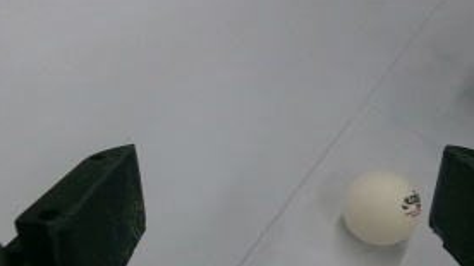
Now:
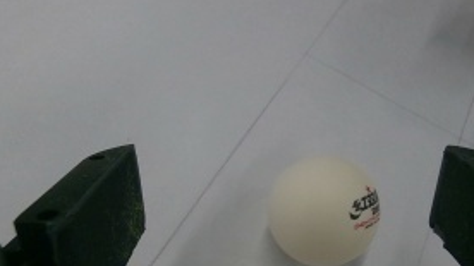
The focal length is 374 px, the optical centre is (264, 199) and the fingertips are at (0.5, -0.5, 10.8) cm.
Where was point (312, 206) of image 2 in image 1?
[376, 199]
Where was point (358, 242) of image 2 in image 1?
[406, 226]
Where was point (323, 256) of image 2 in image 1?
[380, 236]
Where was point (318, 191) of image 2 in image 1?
[380, 189]
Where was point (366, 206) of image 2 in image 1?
[412, 202]
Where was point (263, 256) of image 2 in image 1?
[335, 237]
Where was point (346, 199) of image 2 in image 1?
[399, 196]
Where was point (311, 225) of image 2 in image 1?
[375, 212]
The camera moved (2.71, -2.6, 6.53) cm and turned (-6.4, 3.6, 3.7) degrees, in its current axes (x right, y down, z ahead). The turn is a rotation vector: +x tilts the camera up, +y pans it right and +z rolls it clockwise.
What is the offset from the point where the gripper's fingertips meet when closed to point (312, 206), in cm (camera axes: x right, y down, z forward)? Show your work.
Match in image 1: (376, 199)
Lens distortion: small
With the camera's turn undone = (376, 199) rotated by (6.4, -3.6, -3.7) degrees = (350, 151)
Shift in y = 151 - 206 = -55 px
Pixels from centre = 151 - 199 = -48 px
Depth = (focal length * move down - pixels from centre * move ahead) / shift = (374 * (-2.6) - (-48) * 6.53) / (-55) = (-972.4 - (-313.44)) / (-55) = -658.96 / (-55) = 12.0 cm
Right of the camera = (x - centre x) * depth / focal length = (312 - 264) * 12.0 / 374 = 1.5 cm
Down from the camera = (y - centre y) * depth / focal length = (206 - 199) * 12.0 / 374 = 0.2 cm
Offset = (right, down, depth) - fingertips = (1.5, 0.2, 12.0) - (0.5, -0.5, 10.8) = (1.0, 0.7, 1.2) cm
If I closed now, would that point be between the fingertips? maybe
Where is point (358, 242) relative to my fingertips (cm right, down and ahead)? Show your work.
Match in image 1: (406, 226)
Lens distortion: small
With the camera's turn undone = (406, 226) rotated by (6.4, -3.6, -3.7) degrees = (380, 176)
Shift in y = 176 - 242 = -66 px
Pixels from centre = 176 - 199 = -23 px
Depth = (focal length * move down - pixels from centre * move ahead) / shift = (374 * (-2.6) - (-23) * 6.53) / (-66) = (-972.4 - (-150.19)) / (-66) = -822.21 / (-66) = 12.5 cm
Right of the camera = (x - centre x) * depth / focal length = (358 - 264) * 12.5 / 374 = 3.1 cm
Down from the camera = (y - centre y) * depth / focal length = (242 - 199) * 12.5 / 374 = 1.4 cm
Offset = (right, down, depth) - fingertips = (3.1, 1.4, 12.5) - (0.5, -0.5, 10.8) = (2.6, 1.9, 1.7) cm
If I closed now, would that point be between the fingertips? no
